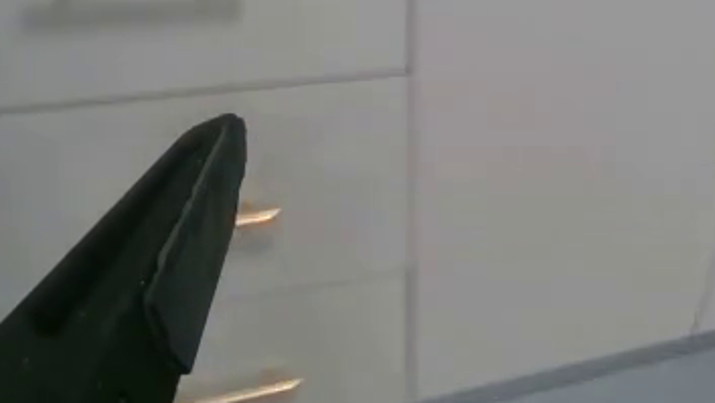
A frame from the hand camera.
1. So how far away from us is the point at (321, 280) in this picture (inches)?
29 in.
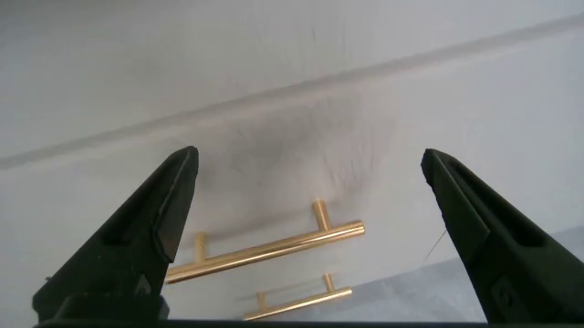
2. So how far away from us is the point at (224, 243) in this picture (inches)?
13 in.
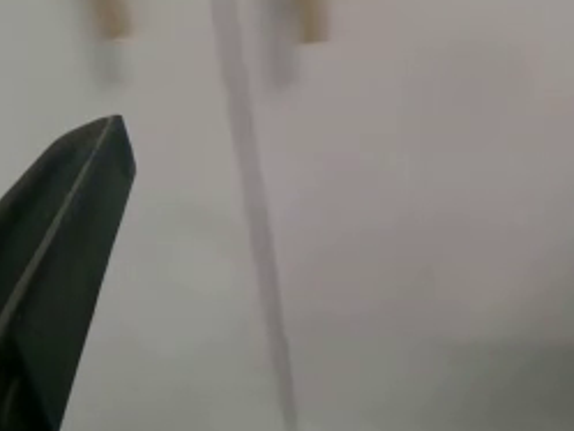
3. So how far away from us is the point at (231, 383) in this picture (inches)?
23 in.
